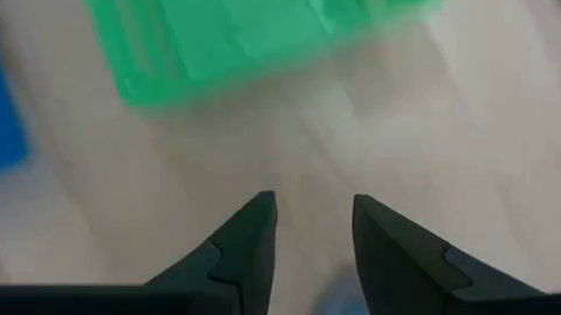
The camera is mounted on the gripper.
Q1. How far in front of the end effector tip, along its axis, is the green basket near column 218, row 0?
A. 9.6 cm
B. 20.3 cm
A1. A. 9.6 cm

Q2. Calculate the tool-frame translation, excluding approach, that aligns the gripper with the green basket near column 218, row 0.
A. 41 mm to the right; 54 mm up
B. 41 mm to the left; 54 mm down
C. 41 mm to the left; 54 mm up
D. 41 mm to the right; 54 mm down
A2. C. 41 mm to the left; 54 mm up

